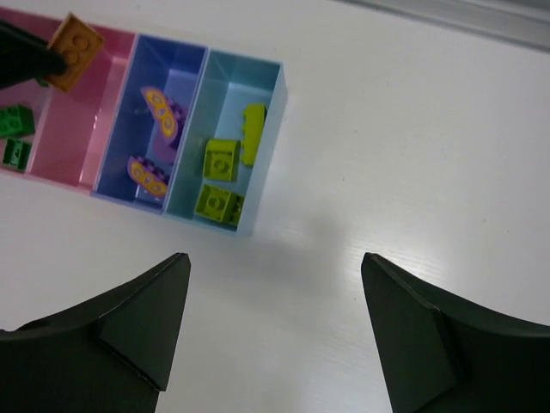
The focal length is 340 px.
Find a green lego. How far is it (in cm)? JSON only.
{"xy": [220, 167], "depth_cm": 36.7}
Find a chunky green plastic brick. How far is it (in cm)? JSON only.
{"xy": [216, 201], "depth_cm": 34.6}
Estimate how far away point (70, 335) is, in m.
0.064
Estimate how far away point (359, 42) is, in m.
0.379
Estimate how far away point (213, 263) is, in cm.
37.7
